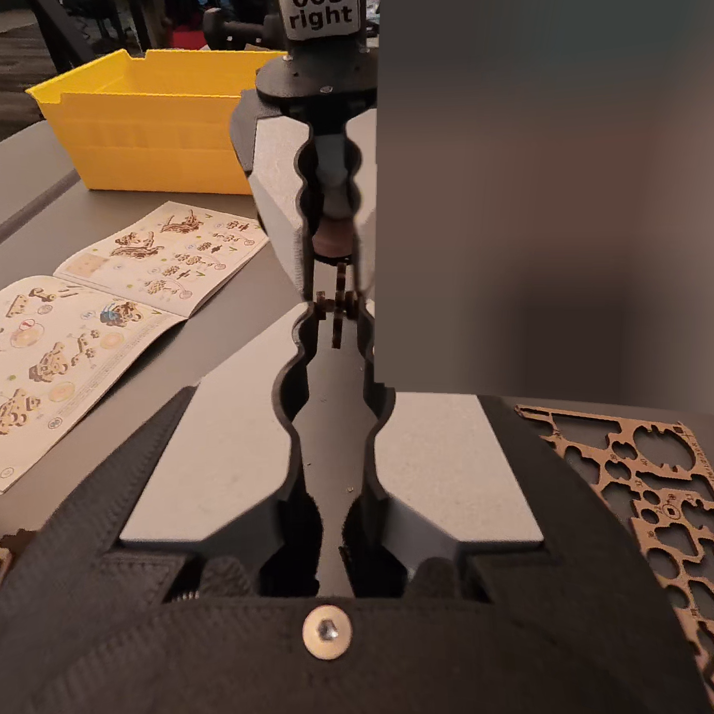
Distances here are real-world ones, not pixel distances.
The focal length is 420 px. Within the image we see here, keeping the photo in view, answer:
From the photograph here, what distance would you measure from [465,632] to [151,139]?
494mm

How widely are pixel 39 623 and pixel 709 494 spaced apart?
0.944 feet

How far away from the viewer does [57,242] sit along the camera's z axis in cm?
38.0

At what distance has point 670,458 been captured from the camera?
244 millimetres

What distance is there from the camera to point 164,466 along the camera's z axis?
0.248 feet

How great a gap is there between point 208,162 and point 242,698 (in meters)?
0.477

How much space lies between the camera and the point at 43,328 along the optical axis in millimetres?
286

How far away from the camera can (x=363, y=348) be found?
0.418 feet

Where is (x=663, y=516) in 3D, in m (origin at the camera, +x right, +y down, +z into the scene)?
(0.150, 0.078, 0.217)

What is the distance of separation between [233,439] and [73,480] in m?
0.195

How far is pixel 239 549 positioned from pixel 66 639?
0.024 m

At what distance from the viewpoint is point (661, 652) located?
0.180 feet

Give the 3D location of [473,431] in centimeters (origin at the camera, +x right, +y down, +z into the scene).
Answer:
(2.3, 1.4, 8.4)

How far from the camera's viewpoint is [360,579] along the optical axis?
193 mm

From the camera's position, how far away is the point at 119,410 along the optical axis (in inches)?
9.90

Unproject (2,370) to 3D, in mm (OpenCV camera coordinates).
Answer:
(-236, 8, 265)

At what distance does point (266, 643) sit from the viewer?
50 mm
